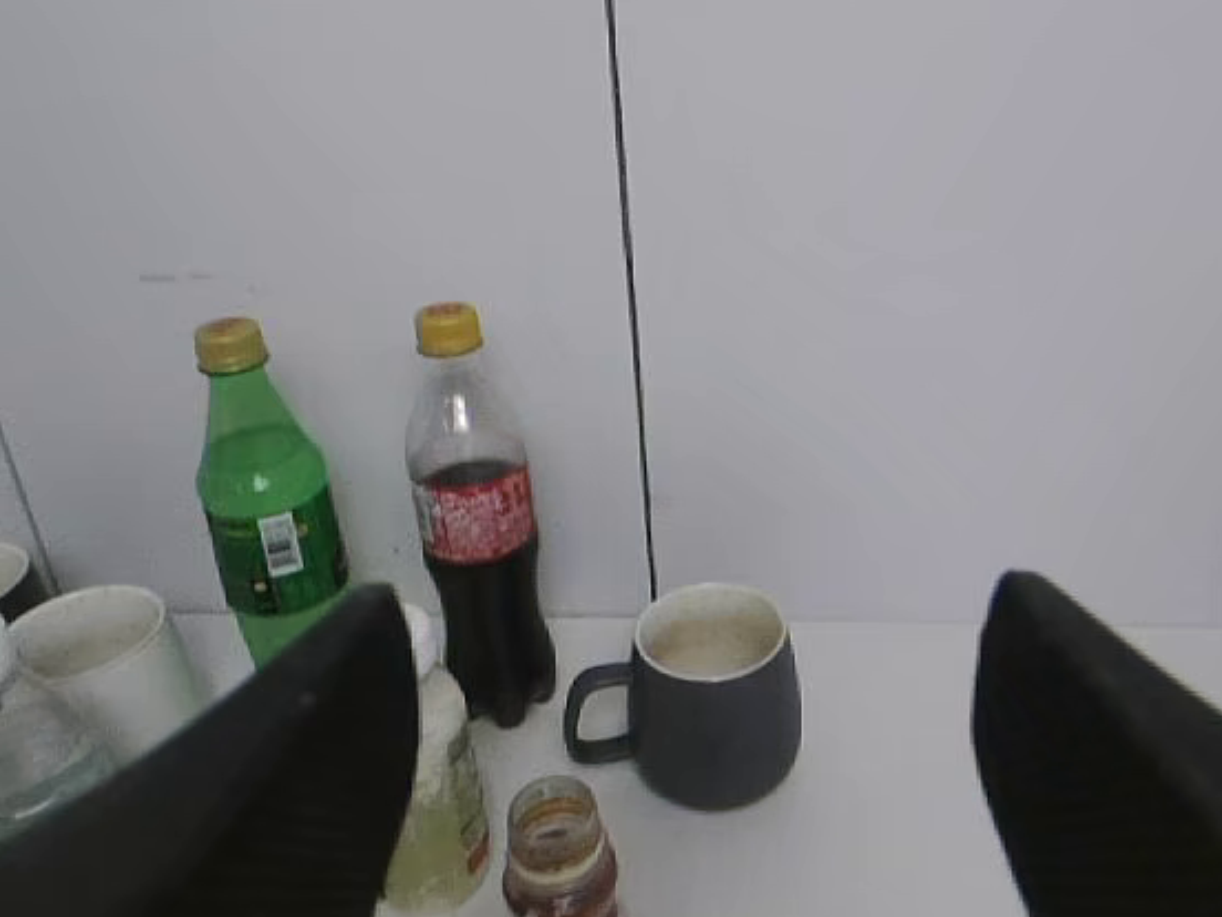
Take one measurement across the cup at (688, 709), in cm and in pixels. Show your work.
Physical size ≈ 10.8 cm
Opposite edges: (655, 790), (739, 587)
Apparent size = sqrt((739 - 655)^2 + (790 - 587)^2) = 220 px
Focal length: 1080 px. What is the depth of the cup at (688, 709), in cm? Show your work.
Depth = focal length * physical size / apparent size = 1080 * 10.8 / 220 = 53.0 cm
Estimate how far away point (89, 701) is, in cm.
52.6
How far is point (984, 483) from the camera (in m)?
0.621
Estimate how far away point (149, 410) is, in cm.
65.0
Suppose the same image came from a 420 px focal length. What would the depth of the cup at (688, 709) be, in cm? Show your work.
Depth = focal length * physical size / apparent size = 420 * 10.8 / 220 = 20.6 cm
